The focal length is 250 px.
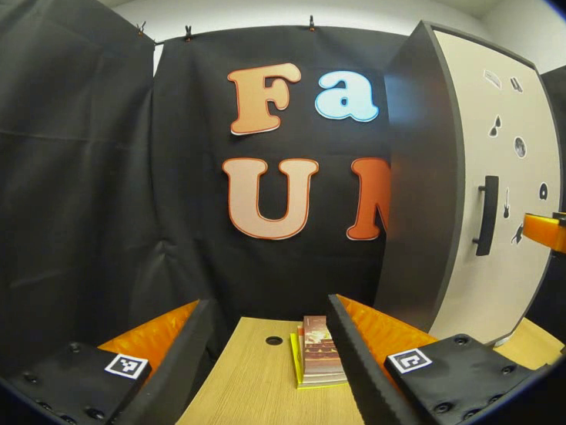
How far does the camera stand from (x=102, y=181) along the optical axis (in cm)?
58.0

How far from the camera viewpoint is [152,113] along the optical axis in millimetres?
780

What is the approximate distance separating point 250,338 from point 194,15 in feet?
5.043

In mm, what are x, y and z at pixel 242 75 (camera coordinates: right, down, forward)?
(-147, -581, 803)

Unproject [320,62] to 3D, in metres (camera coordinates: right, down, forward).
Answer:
(0.158, -0.657, 0.799)

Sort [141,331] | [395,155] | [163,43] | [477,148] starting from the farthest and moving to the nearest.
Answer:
1. [163,43]
2. [395,155]
3. [477,148]
4. [141,331]

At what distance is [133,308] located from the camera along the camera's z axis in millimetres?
677

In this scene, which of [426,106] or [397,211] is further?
[397,211]

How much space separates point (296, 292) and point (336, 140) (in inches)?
25.14

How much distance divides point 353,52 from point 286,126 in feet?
1.576

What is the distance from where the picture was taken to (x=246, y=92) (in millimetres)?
813

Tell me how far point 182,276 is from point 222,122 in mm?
672

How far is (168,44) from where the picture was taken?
746 millimetres

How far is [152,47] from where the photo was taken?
711 mm

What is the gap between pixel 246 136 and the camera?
836mm

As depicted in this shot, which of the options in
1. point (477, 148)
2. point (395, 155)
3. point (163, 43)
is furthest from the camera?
point (163, 43)

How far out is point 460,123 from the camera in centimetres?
31.4

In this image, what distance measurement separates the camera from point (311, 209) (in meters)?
0.848

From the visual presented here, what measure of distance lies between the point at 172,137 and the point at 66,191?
456 mm

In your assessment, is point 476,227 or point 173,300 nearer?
point 476,227

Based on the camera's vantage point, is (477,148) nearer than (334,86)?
Yes

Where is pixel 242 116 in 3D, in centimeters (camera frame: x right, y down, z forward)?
(-14.2, -38.6, 82.4)

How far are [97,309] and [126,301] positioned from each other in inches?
5.09
